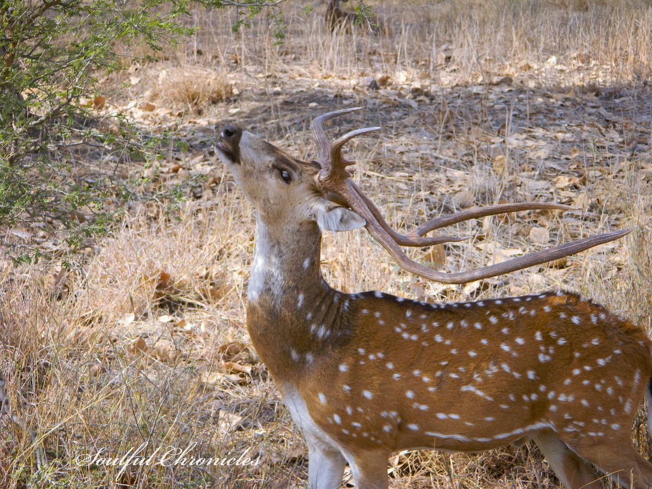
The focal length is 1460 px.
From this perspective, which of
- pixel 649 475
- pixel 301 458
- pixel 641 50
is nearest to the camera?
pixel 649 475

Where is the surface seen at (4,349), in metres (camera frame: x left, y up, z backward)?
(1.69, -0.55, -7.68)

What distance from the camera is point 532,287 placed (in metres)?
9.40

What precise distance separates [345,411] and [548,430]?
103cm

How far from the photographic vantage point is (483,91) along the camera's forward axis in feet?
55.8

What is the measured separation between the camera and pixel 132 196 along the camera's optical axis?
27.1 feet

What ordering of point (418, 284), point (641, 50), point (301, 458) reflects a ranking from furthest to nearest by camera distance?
point (641, 50)
point (418, 284)
point (301, 458)

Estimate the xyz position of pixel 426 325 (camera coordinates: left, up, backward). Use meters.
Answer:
(-0.44, -0.35, -6.37)

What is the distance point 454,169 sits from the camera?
13.7 meters

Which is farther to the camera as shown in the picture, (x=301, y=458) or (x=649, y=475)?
(x=301, y=458)

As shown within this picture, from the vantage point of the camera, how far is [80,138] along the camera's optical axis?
14.2 meters

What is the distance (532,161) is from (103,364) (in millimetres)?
6872

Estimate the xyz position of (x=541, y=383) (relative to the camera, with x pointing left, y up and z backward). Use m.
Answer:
(-0.88, -0.57, -5.96)

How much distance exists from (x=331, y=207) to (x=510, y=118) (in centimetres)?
910

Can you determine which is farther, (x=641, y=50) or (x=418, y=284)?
(x=641, y=50)

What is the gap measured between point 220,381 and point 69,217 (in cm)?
396

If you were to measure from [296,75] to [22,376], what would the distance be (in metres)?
12.1

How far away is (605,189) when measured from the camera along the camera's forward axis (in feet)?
39.3

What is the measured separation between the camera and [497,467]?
7.38 m

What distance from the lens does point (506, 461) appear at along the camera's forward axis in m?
7.33

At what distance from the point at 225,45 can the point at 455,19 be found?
4835mm

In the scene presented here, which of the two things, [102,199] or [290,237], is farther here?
[102,199]

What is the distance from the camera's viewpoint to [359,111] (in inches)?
632
